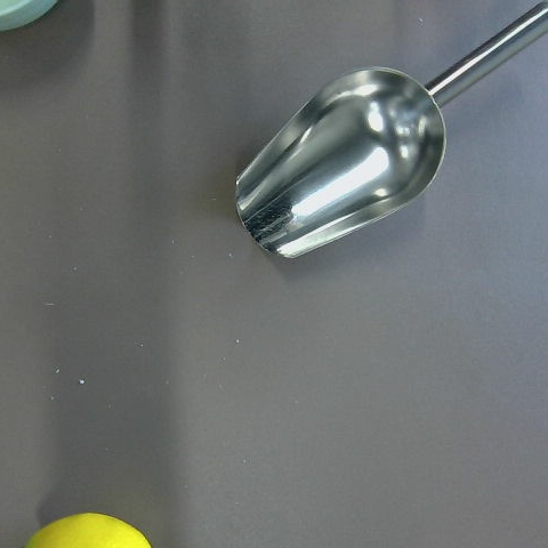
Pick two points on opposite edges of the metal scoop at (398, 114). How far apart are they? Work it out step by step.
Actual size ≈ 8.1 cm
Edge pixels: (368, 69), (436, 171)
Apparent size = √((436 - 368)² + (171 - 69)²) = 123 px
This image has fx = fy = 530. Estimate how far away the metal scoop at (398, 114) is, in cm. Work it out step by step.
Depth = focal length · actual size / apparent size = 530 · 8.1 / 123 = 34.9 cm
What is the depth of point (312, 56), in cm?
38.9
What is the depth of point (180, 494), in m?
0.382
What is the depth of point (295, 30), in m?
0.390
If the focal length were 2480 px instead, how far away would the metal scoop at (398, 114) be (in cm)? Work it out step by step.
Depth = focal length · actual size / apparent size = 2480 · 8.1 / 123 = 163.3 cm
